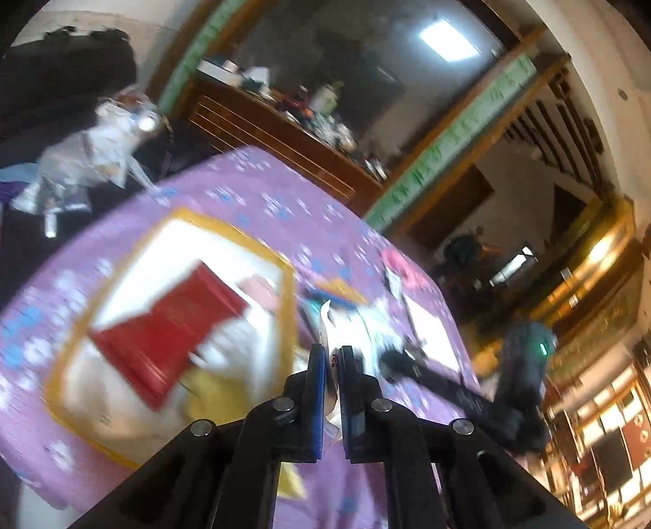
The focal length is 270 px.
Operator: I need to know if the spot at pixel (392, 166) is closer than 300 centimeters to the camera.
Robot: Yep.
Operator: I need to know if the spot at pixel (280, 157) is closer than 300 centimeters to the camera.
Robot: Yep.
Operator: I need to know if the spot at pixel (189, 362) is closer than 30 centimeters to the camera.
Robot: Yep.
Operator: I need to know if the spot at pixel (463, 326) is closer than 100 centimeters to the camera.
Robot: Nope.
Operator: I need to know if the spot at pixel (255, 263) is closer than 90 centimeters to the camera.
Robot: Yep.
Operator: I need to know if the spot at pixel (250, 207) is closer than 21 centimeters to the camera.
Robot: Nope.
